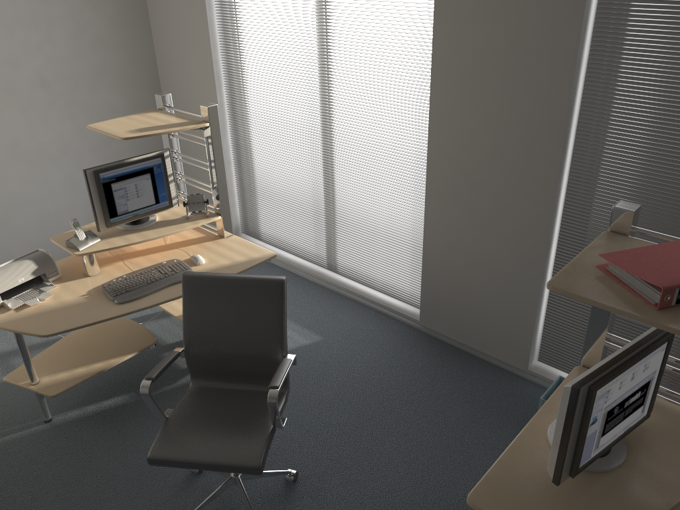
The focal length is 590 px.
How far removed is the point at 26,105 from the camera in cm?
438

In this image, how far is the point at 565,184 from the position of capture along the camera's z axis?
3.11m

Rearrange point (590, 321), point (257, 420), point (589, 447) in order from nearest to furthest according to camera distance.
1. point (589, 447)
2. point (590, 321)
3. point (257, 420)

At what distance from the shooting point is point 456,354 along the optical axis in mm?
3809

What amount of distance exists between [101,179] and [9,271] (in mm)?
678

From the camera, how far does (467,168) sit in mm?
3343

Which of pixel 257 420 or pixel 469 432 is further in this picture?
pixel 469 432

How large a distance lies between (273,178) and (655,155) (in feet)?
9.13

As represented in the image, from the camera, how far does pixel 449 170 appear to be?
3.43 meters

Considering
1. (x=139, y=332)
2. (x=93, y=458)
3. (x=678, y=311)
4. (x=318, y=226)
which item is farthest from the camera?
(x=318, y=226)

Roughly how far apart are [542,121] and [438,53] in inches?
27.1

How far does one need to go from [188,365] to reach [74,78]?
2.93 meters

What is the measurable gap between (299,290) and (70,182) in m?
2.09

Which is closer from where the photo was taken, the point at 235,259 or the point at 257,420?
the point at 257,420

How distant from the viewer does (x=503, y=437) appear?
317cm

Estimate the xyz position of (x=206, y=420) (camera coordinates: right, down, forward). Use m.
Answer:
(-0.58, 0.73, 2.58)

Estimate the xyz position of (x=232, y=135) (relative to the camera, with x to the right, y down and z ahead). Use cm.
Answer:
(-89, -98, 483)

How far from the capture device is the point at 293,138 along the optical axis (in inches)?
170

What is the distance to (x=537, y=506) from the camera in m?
1.74

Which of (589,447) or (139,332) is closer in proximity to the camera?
(589,447)

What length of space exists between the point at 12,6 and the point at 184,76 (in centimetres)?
128

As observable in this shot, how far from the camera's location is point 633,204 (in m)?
2.00

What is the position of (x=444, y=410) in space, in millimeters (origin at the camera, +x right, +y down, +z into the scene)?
(597, 888, 3359)
